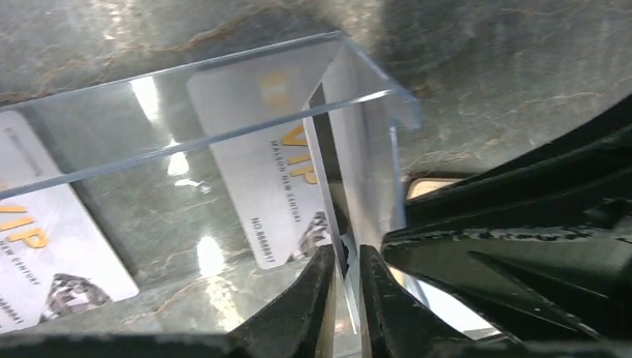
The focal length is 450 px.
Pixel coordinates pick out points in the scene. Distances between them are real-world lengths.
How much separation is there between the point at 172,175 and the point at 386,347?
0.129 m

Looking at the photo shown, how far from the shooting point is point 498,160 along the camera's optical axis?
20.1 cm

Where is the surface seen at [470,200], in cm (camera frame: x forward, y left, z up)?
(14.3, -5.1, -0.7)

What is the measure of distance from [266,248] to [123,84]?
0.089 metres

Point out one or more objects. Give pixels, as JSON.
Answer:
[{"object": "clear plastic case", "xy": [362, 107]}]

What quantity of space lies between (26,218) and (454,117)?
0.562 ft

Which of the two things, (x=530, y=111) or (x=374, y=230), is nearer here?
(x=374, y=230)

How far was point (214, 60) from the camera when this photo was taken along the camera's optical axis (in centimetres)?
15.7

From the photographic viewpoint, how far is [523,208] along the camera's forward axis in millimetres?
120

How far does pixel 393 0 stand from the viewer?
0.157 metres

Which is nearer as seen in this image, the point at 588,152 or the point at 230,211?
the point at 588,152

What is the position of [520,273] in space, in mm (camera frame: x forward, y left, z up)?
(129, -62, -28)

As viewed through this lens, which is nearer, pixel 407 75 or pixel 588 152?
pixel 588 152

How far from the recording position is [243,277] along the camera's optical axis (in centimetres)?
21.0

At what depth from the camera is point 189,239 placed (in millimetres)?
193

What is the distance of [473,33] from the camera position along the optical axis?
6.59 inches

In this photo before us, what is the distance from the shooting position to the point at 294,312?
0.089 meters

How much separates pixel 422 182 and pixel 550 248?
79mm
